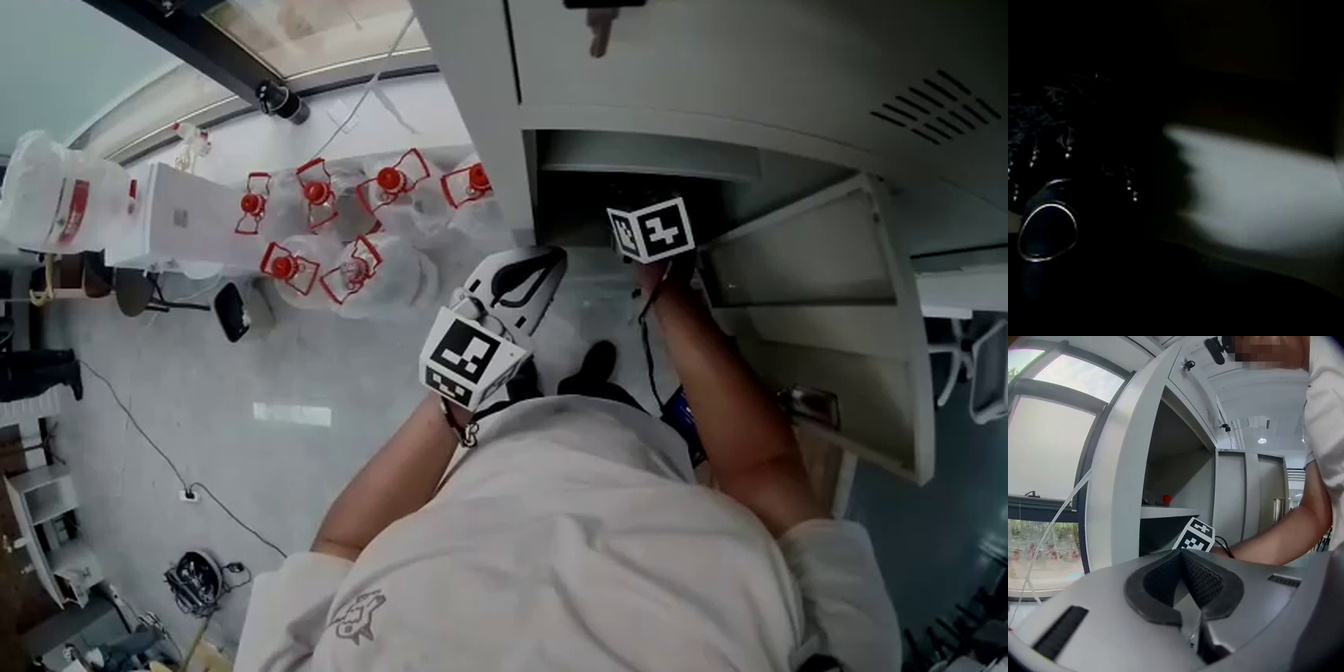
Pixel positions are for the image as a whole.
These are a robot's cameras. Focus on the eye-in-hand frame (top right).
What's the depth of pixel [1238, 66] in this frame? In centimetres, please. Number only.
32.1
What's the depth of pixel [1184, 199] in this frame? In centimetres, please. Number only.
16.8
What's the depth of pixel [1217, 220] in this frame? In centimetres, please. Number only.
15.9
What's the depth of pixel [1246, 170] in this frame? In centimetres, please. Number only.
19.8
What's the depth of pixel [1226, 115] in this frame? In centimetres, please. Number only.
25.6
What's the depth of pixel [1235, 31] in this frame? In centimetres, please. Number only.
29.0
